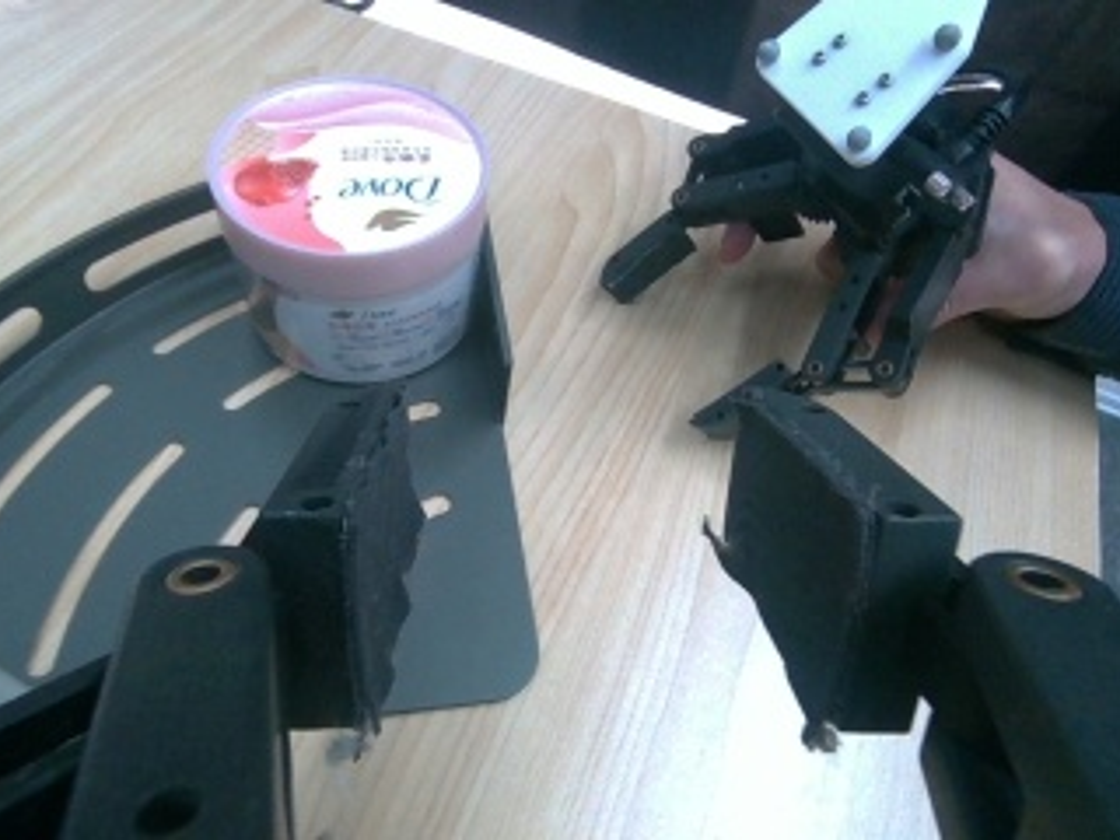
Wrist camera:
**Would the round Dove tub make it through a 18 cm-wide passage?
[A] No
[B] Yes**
B

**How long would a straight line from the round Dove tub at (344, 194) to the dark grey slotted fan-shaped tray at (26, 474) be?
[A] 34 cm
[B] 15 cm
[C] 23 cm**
B

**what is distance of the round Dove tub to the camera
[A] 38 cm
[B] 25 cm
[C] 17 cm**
B

